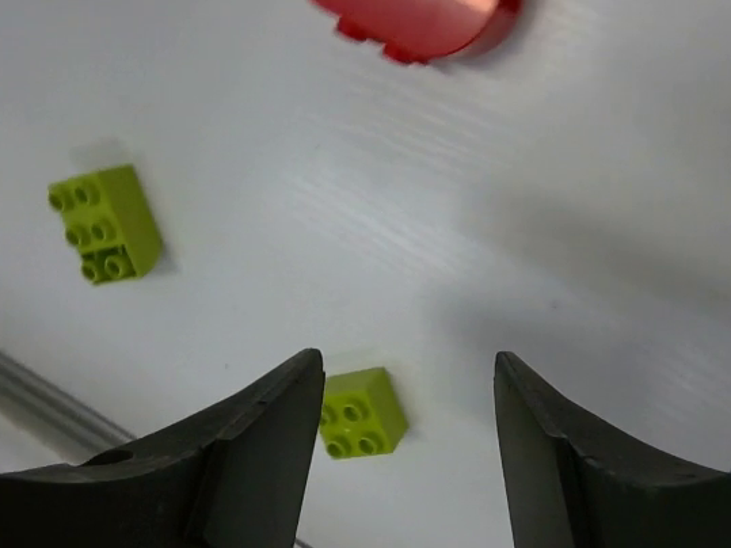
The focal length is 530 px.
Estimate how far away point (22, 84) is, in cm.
23.4
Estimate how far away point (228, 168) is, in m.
0.216
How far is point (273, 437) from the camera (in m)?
0.103
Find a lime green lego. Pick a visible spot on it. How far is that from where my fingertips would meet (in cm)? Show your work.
Where the fingertips would meet: at (406, 363), depth ≈ 14.9 cm
Lime green lego: at (103, 209), depth ≈ 22.0 cm
Forward = object depth - fingertip depth = 22.0 - 14.9 = 7.1 cm
Right of the fingertips ≈ -12.9 cm
Down from the fingertips ≈ -5.5 cm
Distance = √(forward² + right² + down²) = √(7.1² + (-12.9)² + (-5.5)²) = 15.7 cm
